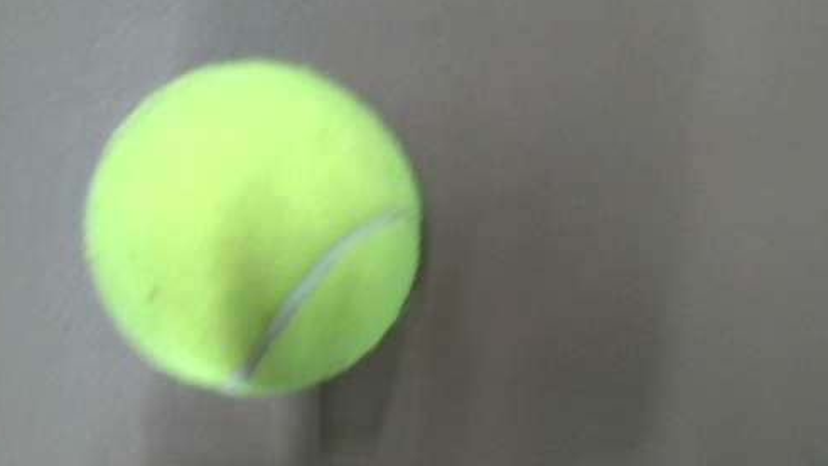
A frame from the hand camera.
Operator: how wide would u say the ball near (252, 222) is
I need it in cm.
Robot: 7.0 cm
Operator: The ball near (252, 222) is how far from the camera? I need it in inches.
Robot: 4.8 in
